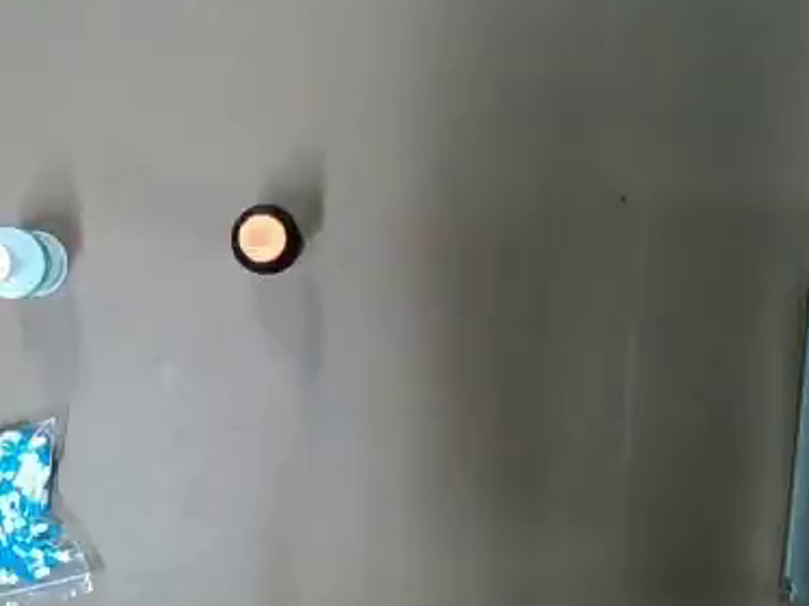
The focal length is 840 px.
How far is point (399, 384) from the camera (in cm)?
61.2
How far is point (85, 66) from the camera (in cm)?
59.3
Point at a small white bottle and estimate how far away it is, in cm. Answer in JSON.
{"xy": [11, 262], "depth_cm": 52.3}
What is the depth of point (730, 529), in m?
0.62
